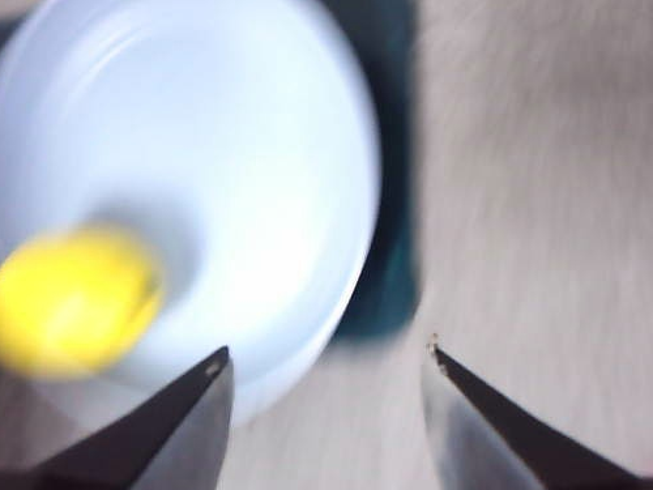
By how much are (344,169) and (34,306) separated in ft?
0.428

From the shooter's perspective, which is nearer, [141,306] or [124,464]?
[124,464]

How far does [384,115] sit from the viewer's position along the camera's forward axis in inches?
9.15

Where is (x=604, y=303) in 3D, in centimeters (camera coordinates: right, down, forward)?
(10.0, 2.1, 21.2)

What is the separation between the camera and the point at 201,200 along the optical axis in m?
0.261

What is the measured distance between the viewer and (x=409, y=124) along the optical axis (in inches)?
8.99

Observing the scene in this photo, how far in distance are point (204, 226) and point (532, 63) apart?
14.9cm

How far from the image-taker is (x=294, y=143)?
0.240 meters

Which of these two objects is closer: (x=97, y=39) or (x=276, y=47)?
(x=276, y=47)

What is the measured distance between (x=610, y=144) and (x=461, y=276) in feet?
0.232

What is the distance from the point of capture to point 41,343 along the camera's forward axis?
0.234 meters

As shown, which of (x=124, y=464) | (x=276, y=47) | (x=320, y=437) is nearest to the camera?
(x=124, y=464)

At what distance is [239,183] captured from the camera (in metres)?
0.253

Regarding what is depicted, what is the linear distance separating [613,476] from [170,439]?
0.203 feet

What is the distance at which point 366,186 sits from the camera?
21.7 centimetres

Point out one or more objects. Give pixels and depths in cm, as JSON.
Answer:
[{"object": "plate", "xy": [227, 106], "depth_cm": 25.2}]

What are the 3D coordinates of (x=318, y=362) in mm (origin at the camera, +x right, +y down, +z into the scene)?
(-4, 51, 255)

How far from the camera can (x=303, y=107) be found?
0.235 m
